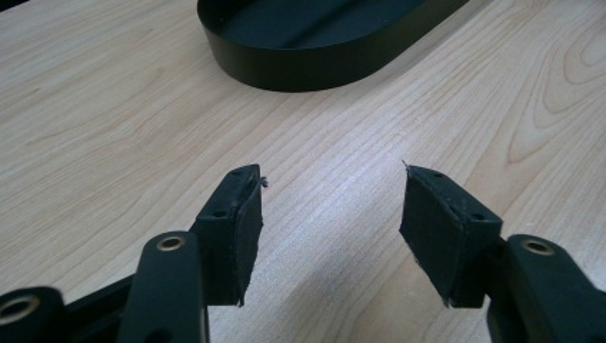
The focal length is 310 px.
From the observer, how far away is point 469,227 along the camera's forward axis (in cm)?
6.9

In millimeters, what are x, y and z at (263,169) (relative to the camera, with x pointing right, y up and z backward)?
(-21, 1, -167)

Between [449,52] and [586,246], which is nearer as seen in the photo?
[586,246]

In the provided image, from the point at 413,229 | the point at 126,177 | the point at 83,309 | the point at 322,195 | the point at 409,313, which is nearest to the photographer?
the point at 83,309

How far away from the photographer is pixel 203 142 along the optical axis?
18.3 centimetres

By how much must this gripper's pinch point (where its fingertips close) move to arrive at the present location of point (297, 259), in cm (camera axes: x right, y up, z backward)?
(-1.2, -3.1, -2.3)

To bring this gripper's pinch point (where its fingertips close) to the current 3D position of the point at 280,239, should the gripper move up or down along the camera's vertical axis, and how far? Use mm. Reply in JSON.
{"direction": "down", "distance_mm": 24}

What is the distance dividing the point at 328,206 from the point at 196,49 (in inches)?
6.83

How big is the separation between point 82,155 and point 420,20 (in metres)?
0.232

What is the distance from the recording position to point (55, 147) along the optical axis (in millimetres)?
194

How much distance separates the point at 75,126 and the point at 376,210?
0.658 feet

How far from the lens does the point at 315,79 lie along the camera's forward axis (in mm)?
191

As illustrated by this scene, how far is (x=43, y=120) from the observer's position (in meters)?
0.211

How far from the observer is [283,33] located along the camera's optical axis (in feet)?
0.775

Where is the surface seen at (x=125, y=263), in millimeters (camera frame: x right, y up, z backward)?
(-83, -43, -144)

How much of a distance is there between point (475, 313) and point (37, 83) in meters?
0.319

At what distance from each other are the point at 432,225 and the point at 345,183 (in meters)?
0.076

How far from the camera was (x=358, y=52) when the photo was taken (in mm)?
184

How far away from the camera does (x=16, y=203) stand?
17.2cm

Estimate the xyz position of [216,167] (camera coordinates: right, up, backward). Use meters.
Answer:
(-0.048, 0.002, -0.171)

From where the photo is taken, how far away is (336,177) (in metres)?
0.159

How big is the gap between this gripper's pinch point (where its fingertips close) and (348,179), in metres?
0.046

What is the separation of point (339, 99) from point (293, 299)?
4.71 inches

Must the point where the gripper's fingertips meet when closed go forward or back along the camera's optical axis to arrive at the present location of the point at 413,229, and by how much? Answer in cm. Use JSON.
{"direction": "back", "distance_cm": 2.0}

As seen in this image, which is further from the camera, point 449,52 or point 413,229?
point 449,52

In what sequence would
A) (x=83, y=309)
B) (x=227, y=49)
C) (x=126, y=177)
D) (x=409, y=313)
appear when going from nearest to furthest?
(x=83, y=309) < (x=409, y=313) < (x=126, y=177) < (x=227, y=49)

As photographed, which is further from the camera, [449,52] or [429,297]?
[449,52]
